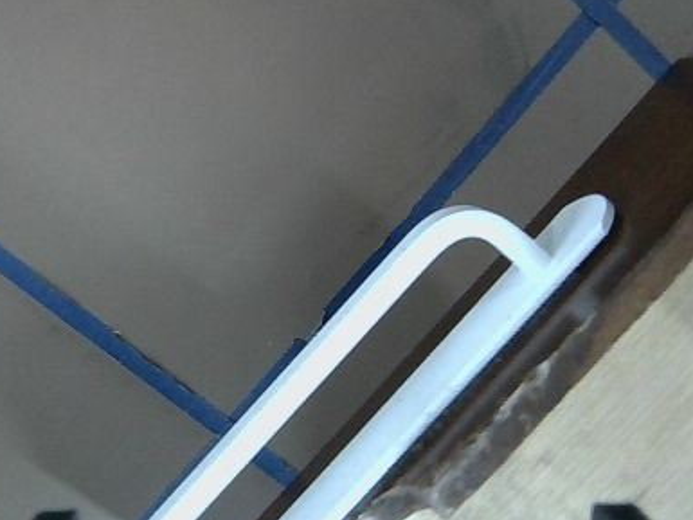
please estimate depth for the surface at (524, 407)
(Unit: mm) Just the number.
=> 199
what depth is the surface at (450, 238) at
(Unit: mm) Just the number.
=> 221
What is the distance between the camera and the surface at (360, 277), in mm? Just the number.
=> 374
Distance between the surface at (218, 45) and the surface at (375, 234) please
(Unit: mm) Just the number.
=> 106
